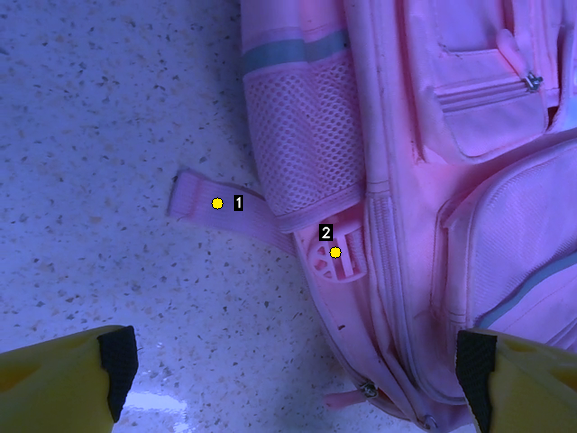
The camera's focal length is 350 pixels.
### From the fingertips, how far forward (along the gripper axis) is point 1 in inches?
4.4 in

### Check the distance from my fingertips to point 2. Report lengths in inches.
3.9 in

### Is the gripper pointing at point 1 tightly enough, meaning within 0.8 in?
no

